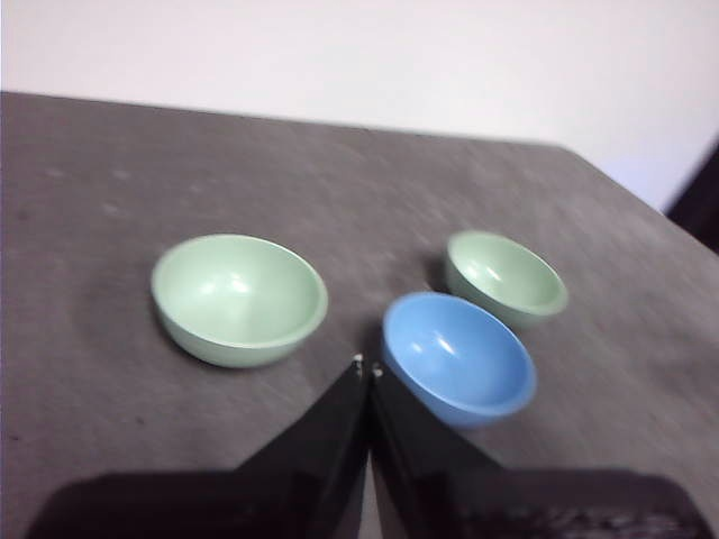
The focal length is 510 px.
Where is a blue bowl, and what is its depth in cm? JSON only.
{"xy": [457, 357], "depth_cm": 49.5}
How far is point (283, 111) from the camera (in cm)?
83.3
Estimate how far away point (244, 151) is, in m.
0.718
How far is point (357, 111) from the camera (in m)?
0.894
